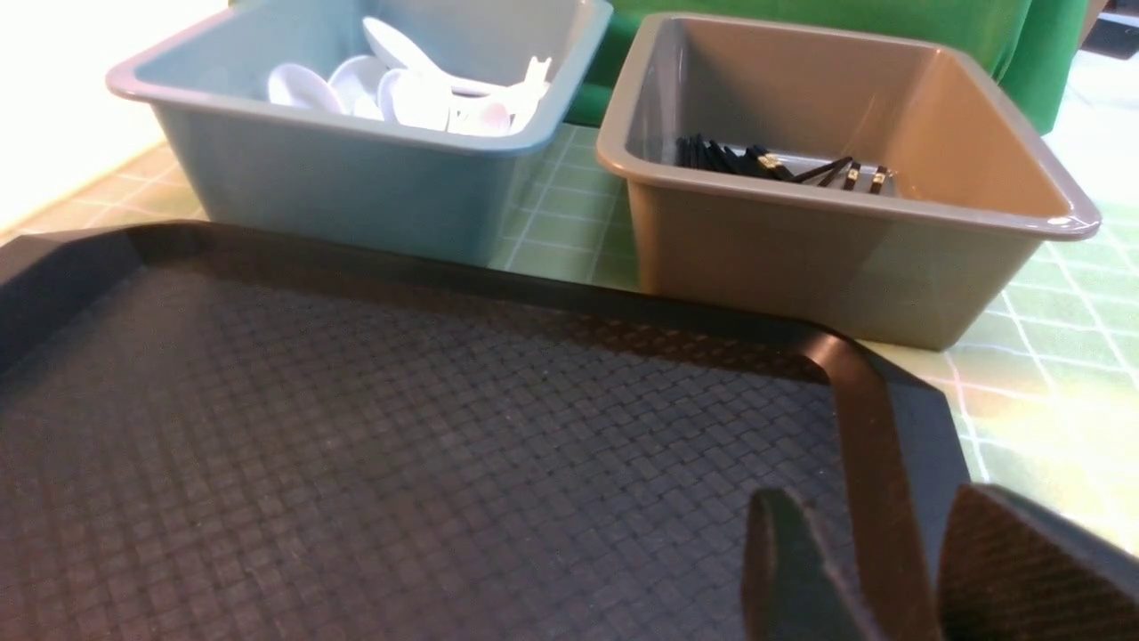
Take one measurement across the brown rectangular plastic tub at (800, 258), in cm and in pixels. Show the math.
True size ≈ 20.9 cm
Edges: (597, 144), (1099, 222)
Size in the image = sqrt((1099 - 597)^2 + (222 - 144)^2) = 508 px
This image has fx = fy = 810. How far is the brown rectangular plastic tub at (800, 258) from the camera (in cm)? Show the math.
Distance from the camera = focal length * true size / size in the image = 810 * 20.9 / 508 = 33.3 cm
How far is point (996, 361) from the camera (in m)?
0.389
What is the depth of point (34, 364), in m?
0.355
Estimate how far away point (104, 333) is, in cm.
37.2
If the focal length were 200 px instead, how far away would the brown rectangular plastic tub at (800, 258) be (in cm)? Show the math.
Distance from the camera = focal length * true size / size in the image = 200 * 20.9 / 508 = 8.2 cm
